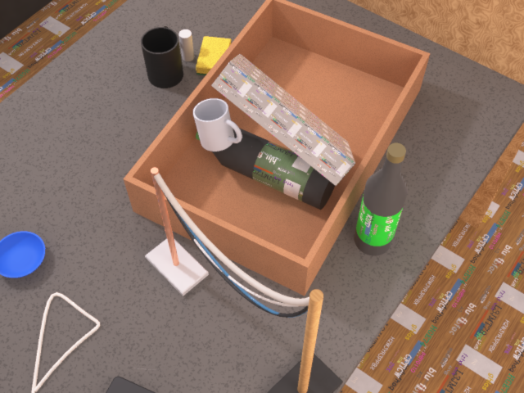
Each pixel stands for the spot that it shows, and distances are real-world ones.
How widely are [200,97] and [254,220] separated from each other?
290 mm

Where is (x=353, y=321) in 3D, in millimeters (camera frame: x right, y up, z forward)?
(172, -236, 1288)

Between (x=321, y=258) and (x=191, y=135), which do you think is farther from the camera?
(x=191, y=135)

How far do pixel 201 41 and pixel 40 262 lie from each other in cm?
68.8

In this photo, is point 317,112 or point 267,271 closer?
point 267,271

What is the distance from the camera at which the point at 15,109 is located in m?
1.575

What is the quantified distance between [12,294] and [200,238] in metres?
0.461

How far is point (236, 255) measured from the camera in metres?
1.329

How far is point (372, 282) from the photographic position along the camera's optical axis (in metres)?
1.331

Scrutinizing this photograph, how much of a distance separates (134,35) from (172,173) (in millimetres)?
442

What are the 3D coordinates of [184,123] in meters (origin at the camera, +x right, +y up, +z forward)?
(-0.163, 0.155, 1.441)

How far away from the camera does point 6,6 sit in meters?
2.500

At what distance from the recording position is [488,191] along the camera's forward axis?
1954 mm

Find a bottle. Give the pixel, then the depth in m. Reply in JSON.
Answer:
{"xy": [381, 205], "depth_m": 1.208}

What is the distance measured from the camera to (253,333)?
127.5cm

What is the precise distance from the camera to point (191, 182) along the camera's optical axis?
1459 millimetres

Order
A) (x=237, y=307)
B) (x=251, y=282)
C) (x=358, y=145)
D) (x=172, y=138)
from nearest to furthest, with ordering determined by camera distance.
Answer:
(x=251, y=282) → (x=237, y=307) → (x=172, y=138) → (x=358, y=145)

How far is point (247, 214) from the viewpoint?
1415 millimetres
